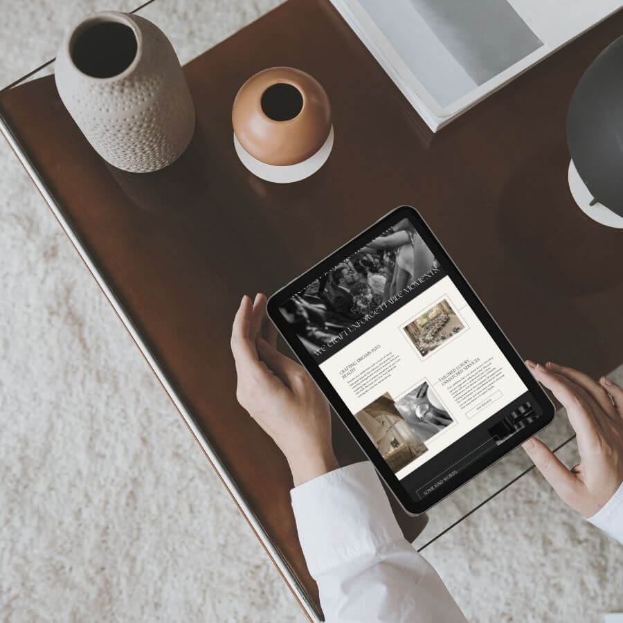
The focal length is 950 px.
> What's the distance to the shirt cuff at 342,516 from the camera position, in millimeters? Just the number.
911
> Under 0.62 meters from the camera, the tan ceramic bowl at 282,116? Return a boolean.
False
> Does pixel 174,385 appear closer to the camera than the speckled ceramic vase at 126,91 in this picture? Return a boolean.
False
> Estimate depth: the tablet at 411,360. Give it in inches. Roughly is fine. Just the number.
36
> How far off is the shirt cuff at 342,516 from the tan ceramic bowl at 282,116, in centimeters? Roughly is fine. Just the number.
39
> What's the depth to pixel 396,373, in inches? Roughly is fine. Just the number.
36
